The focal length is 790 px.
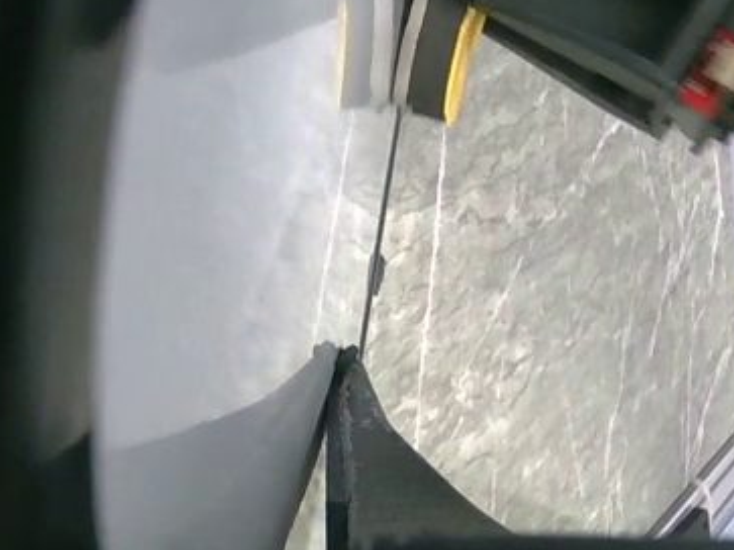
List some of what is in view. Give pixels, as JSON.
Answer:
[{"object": "board", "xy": [215, 197]}]

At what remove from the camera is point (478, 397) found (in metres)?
0.46

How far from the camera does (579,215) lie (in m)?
0.54

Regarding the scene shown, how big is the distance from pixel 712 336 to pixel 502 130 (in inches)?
14.11

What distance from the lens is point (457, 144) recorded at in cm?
43.8

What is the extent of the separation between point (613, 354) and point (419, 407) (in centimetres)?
21.5

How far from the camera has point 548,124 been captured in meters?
0.50

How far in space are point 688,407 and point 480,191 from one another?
347 millimetres

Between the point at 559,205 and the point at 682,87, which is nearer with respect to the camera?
the point at 682,87

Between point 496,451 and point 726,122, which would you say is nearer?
point 726,122

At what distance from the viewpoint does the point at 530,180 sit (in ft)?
1.61

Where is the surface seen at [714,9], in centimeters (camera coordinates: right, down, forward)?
(8.0, -6.1, 18.5)

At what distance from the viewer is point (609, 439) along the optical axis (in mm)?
581

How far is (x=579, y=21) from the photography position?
0.20 meters

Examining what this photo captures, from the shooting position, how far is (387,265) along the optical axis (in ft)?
1.32

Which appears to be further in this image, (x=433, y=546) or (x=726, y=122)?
(x=726, y=122)

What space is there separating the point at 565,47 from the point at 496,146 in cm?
25.9

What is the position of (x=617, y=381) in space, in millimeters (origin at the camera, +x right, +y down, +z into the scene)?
(183, 78, 584)
